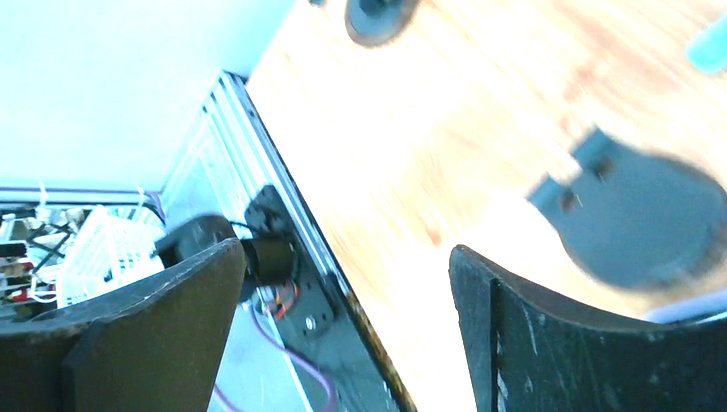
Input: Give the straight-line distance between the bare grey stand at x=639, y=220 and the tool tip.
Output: ~16.7 cm
